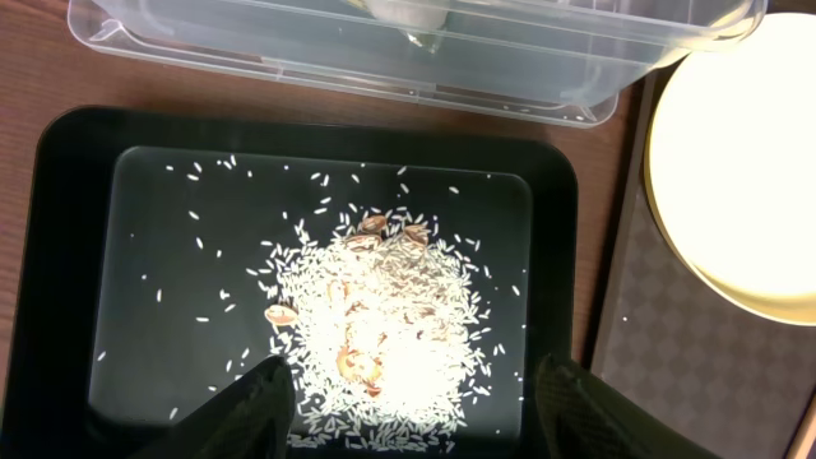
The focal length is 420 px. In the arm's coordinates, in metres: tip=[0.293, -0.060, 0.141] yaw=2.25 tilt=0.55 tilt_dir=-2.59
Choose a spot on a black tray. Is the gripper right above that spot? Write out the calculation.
Black tray: at (64, 255)
Where the gripper would land: (389, 311)
Gap right in the image ≈ -0.170 m
Gap up in the image ≈ 0.029 m
Image right, in the arm's axes = (cos(yaw), sin(yaw)) = (cos(2.25), sin(2.25)) = (-0.628, 0.778)
Image up, in the arm's axes = (-sin(yaw), cos(yaw)) = (-0.778, -0.628)
Move = gap right × image right + gap up × image up = -0.170 × (-0.628, 0.778) + 0.029 × (-0.778, -0.628) = (0.084, -0.150) m
Target = tip + move = (0.293, -0.060) + (0.084, -0.150) = (0.377, -0.210) m
Distance to move = √(0.084² + (-0.150)²) = 0.172 m
Lined up (within 0.02 m)? 0.172 ≥ 0.02, so no
